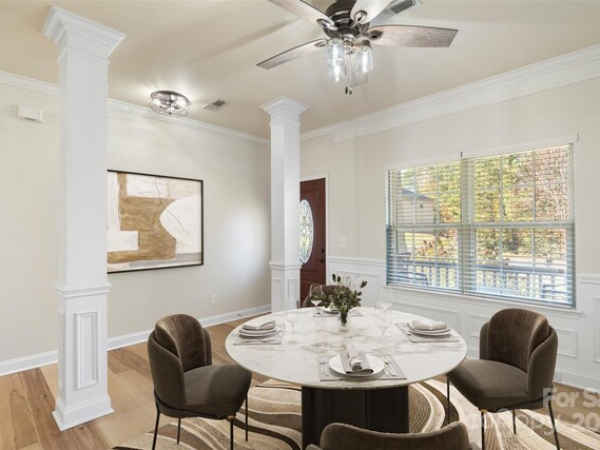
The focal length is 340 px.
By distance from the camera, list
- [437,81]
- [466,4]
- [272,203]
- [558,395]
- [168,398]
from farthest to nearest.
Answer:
[272,203], [437,81], [558,395], [466,4], [168,398]

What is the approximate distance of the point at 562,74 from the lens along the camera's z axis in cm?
288

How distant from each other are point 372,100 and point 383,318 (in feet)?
8.98

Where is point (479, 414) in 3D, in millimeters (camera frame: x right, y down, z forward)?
(1273, 1347, 2388)

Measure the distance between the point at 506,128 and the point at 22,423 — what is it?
4.60m

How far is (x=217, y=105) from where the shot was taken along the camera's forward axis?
4.02 metres

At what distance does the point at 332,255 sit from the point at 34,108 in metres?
3.65

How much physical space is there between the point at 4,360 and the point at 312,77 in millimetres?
3878

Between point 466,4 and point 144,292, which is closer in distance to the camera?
point 466,4

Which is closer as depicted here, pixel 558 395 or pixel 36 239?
pixel 558 395

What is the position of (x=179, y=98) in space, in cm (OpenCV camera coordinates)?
(-128, -135, 372)

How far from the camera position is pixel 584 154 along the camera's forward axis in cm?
277

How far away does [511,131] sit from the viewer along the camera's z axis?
318cm

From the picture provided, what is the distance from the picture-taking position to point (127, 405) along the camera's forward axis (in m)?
2.70

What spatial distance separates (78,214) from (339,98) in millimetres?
2711

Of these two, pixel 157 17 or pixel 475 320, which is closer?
pixel 157 17

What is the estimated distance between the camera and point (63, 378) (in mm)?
2428

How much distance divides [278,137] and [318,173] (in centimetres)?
116

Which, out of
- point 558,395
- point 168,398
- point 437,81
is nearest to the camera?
point 168,398

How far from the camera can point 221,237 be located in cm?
493

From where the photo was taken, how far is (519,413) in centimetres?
238

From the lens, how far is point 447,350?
1725 millimetres

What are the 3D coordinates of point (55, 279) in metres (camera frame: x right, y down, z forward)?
(-2.44, 0.55, 3.54)
